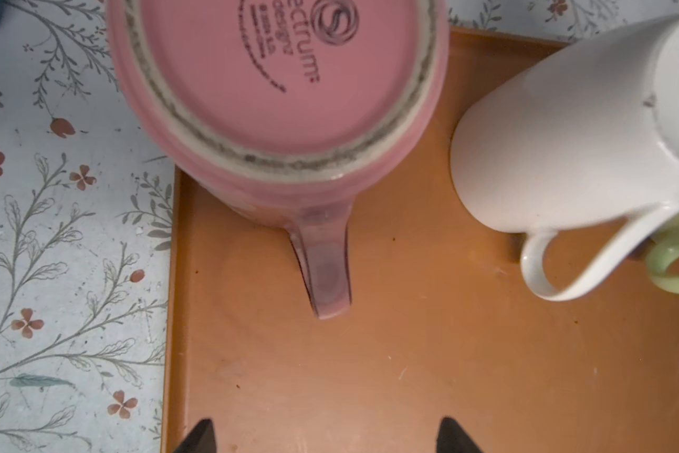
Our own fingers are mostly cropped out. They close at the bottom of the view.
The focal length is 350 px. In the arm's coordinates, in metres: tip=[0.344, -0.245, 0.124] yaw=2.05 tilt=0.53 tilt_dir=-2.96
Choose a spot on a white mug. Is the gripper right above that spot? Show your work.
White mug: at (641, 115)
Spot straight below the gripper: (293, 340)
Offset right in the image: about 0.106 m
Offset up in the image: about 0.087 m
Image right, in the arm's axes = (cos(yaw), sin(yaw)) = (cos(2.05), sin(2.05)) = (-0.461, 0.887)
Image up, in the arm's axes = (-sin(yaw), cos(yaw)) = (-0.887, -0.461)
Move = offset right * image right + offset up * image up = 0.106 * (-0.461, 0.887) + 0.087 * (-0.887, -0.461) = (-0.126, 0.054) m
Target = tip + move = (0.344, -0.245) + (-0.126, 0.054) = (0.218, -0.191) m
Distance to move = sqrt((-0.126)^2 + 0.054^2) = 0.137 m
Lined up (within 0.02 m)? 0.137 >= 0.02, so no
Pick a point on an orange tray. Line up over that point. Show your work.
Orange tray: at (606, 393)
Spot straight below the gripper: (293, 340)
Offset right in the image: about 0.200 m
Offset up in the image: about -0.041 m
Image right, in the arm's axes = (cos(yaw), sin(yaw)) = (cos(2.05), sin(2.05)) = (-0.461, 0.887)
Image up, in the arm's axes = (-sin(yaw), cos(yaw)) = (-0.887, -0.461)
Move = offset right * image right + offset up * image up = 0.200 * (-0.461, 0.887) + (-0.041) * (-0.887, -0.461) = (-0.056, 0.196) m
Target = tip + move = (0.344, -0.245) + (-0.056, 0.196) = (0.288, -0.049) m
Distance to move = sqrt((-0.056)^2 + 0.196^2) = 0.204 m
Lined up already (within 0.02 m)? 0.204 >= 0.02, so no
